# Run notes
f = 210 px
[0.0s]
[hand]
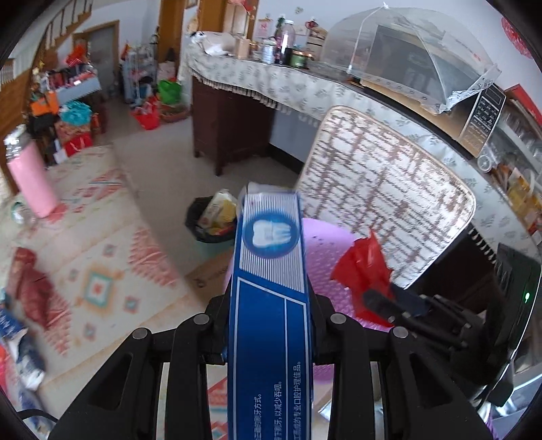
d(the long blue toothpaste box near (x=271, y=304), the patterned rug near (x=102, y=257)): 26.2 cm.
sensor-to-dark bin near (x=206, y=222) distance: 96.1 cm.
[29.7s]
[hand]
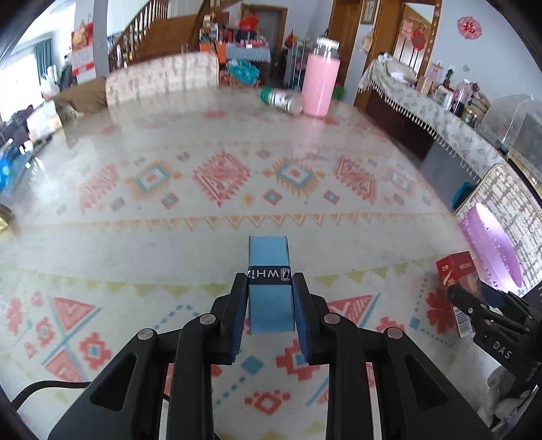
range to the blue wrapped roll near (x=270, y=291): 10.8 cm.
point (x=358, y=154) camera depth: 32.6 cm.
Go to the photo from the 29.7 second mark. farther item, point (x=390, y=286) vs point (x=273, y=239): Point (x=390, y=286).
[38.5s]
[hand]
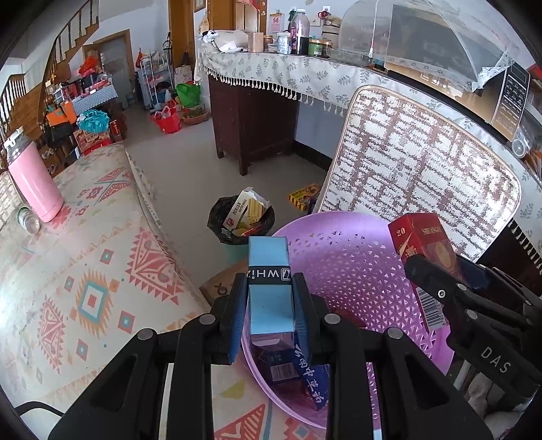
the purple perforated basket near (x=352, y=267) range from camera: 26.1 cm.
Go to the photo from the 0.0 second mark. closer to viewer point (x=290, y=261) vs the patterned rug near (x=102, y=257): Point (x=290, y=261).
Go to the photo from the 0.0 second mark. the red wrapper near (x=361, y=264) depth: 18.7 cm.
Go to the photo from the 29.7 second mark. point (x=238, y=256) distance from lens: 17.8 cm.
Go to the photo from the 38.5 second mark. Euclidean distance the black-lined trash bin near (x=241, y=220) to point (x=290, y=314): 81.6 cm.
